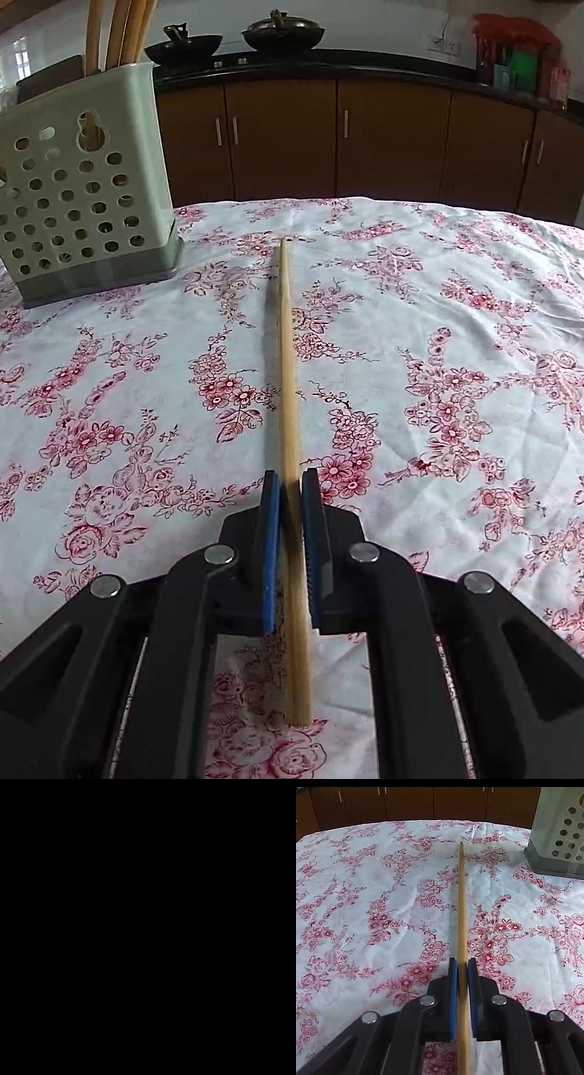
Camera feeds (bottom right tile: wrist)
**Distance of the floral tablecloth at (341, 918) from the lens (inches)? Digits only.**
6.3

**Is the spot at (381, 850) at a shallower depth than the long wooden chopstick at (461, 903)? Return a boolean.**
false

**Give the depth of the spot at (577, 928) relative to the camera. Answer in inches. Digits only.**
5.6

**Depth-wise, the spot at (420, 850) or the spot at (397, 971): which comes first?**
spot at (397, 971)

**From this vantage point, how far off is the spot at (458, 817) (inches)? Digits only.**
45.3

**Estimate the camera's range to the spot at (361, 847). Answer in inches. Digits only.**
9.5

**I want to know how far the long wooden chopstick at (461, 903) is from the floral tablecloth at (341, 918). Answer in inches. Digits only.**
4.5

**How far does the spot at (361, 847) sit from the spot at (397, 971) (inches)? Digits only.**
8.1

